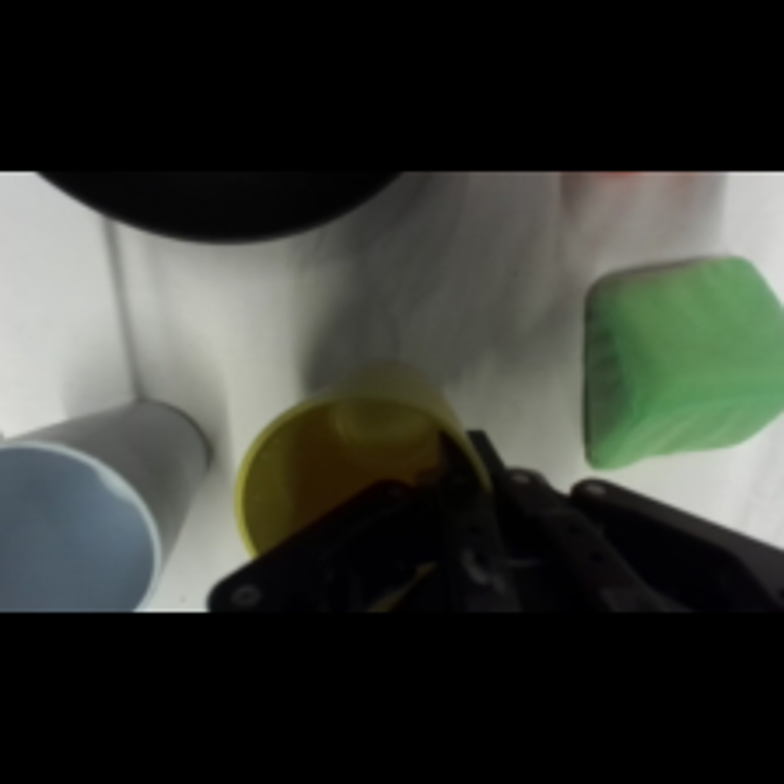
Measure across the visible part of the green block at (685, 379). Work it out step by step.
Actual size ~ 8.8 cm
Edges: (669, 267), (695, 448)
Size in pixels = sqrt((695 - 669)**2 + (448 - 267)**2) = 183 px
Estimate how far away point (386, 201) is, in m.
0.20
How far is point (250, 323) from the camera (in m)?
0.21
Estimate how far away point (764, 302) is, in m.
0.19
